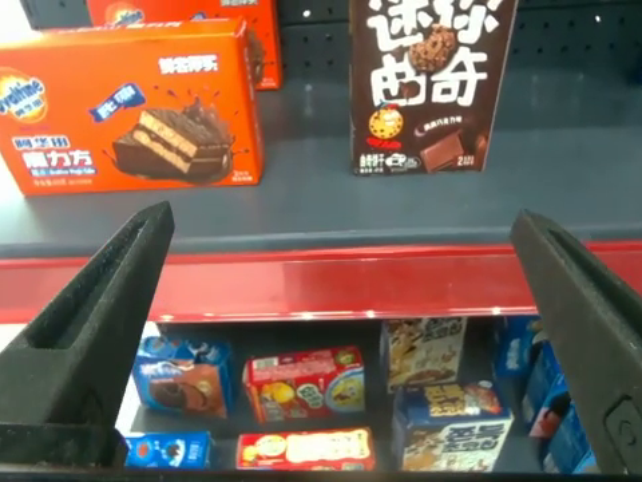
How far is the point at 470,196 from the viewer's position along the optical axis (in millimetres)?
285

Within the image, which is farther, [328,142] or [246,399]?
[246,399]

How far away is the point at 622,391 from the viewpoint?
0.081 m

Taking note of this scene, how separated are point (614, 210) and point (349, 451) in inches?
13.59

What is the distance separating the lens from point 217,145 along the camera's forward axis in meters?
0.279

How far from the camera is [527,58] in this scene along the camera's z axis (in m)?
0.468

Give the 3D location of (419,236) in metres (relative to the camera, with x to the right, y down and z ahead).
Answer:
(0.056, -0.002, 0.255)

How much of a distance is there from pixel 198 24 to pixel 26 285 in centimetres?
18.5

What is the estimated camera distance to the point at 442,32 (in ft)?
0.819

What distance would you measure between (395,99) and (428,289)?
117 millimetres

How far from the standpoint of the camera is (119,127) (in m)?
0.272

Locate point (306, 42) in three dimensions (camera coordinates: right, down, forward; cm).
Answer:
(-1.5, -20.4, 45.4)

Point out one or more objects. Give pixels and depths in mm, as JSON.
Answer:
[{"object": "orange wafer box", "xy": [109, 109], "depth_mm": 265}, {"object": "brown cookie box", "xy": [431, 82], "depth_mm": 266}]

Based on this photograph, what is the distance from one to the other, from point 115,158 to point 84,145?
0.066 feet

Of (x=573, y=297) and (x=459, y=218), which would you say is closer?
(x=573, y=297)

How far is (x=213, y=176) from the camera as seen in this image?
0.294 meters

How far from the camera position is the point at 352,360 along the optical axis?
55.3 centimetres
